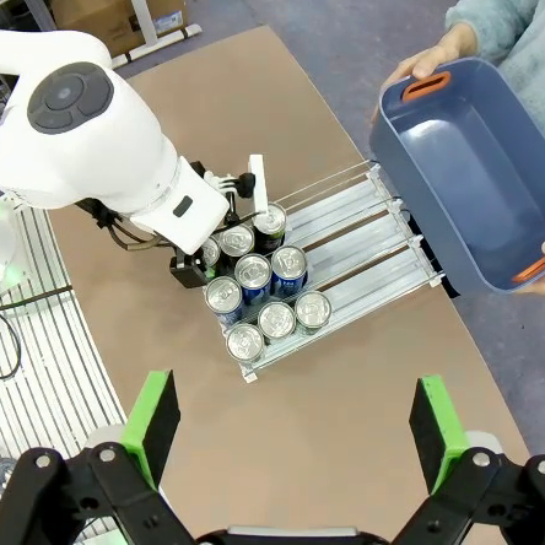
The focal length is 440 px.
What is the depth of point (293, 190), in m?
0.80
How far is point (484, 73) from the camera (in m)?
0.59
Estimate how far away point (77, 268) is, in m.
0.75
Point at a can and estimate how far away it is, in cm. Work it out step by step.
Pixel: (224, 293)
Opposite edges: (211, 310), (241, 290)
Apparent size = sqrt((241 - 211)**2 + (310 - 290)**2) = 36 px
Actual size ~ 4.9 cm
Depth = focal length * actual size / apparent size = 440 * 4.9 / 36 = 59.9 cm
